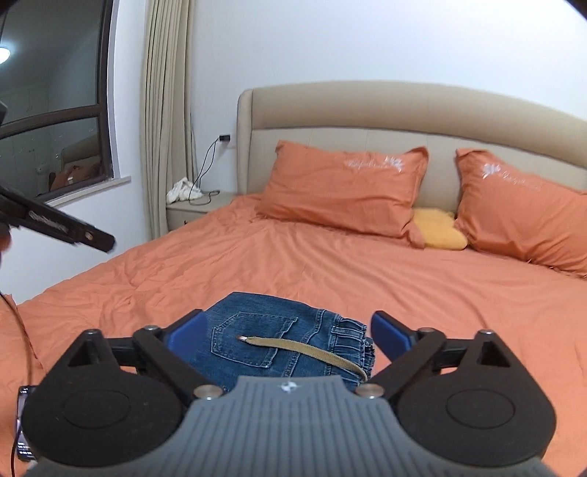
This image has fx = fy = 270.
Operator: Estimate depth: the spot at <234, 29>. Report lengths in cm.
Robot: 141.7 centimetres
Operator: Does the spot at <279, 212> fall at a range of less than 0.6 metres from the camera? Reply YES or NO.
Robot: NO
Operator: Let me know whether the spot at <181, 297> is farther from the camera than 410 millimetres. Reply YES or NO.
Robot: YES
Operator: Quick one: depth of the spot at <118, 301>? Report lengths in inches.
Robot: 23.8 inches
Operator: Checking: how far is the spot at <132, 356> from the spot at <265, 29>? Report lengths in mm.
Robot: 1901 millimetres
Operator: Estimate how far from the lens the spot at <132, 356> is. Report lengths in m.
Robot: 0.078 metres
